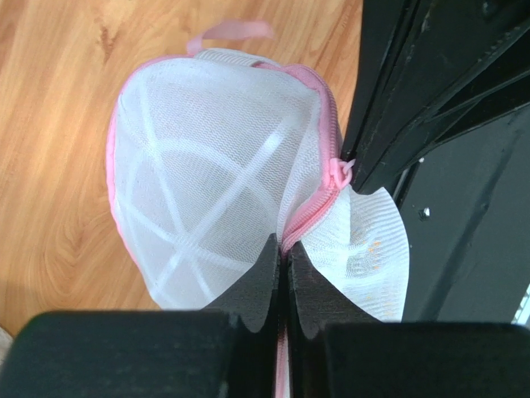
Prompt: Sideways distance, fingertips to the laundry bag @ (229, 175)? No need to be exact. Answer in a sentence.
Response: The sideways correction needed to align the end effector with the laundry bag @ (229, 175) is 2 cm left.

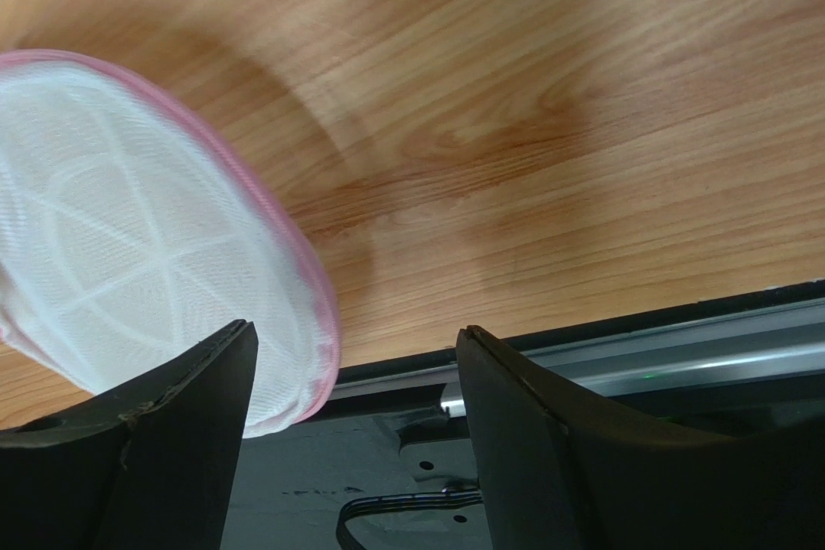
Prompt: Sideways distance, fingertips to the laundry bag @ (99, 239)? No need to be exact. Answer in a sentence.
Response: The sideways correction needed to align the end effector with the laundry bag @ (99, 239) is 9 cm left.

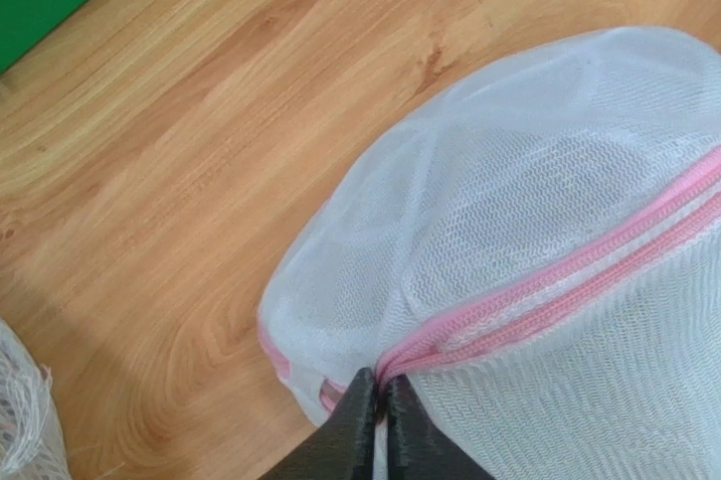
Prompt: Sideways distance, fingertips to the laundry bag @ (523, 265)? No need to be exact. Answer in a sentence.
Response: The sideways correction needed to align the end effector with the laundry bag @ (523, 265) is 3 cm right.

